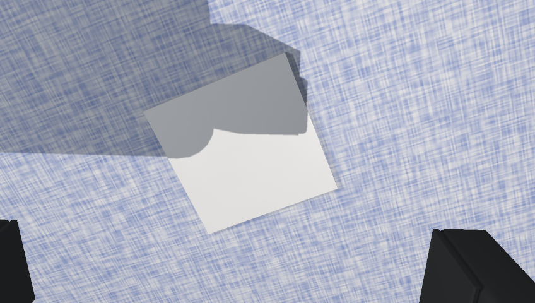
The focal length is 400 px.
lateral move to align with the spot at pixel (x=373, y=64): 6.0 cm right
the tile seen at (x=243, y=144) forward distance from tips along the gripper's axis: 11.5 cm
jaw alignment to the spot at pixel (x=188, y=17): 2.9 cm left, then 5.2 cm up
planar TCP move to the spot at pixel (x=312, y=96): 3.1 cm right, then 1.4 cm up
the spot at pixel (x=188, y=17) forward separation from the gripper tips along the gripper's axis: 11.8 cm
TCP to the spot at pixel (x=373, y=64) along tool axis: 11.7 cm
